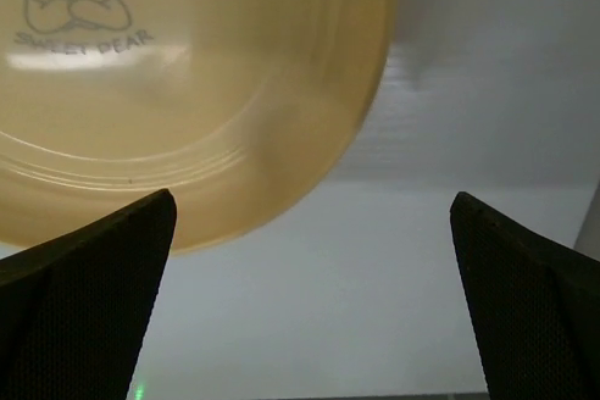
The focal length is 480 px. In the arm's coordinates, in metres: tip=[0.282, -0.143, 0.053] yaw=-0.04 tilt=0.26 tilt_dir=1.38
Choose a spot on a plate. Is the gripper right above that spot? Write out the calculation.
Plate: at (157, 20)
Where the gripper would land: (311, 164)
Error right in the image ≈ -0.049 m
Error up in the image ≈ 0.045 m
Image right, in the arm's axes = (cos(yaw), sin(yaw)) = (cos(-0.04), sin(-0.04)) = (0.999, -0.040)
Image up, in the arm's axes = (-sin(yaw), cos(yaw)) = (0.040, 0.999)
Move = error right · image right + error up · image up = -0.049 · (0.999, -0.040) + 0.045 · (0.040, 0.999) = (-0.047, 0.047) m
Goal = tip + move = (0.282, -0.143) + (-0.047, 0.047) = (0.235, -0.096) m
Distance to move = √((-0.047)² + 0.047²) = 0.066 m
Lined up (within 0.02 m)? 0.066 ≥ 0.02, so no
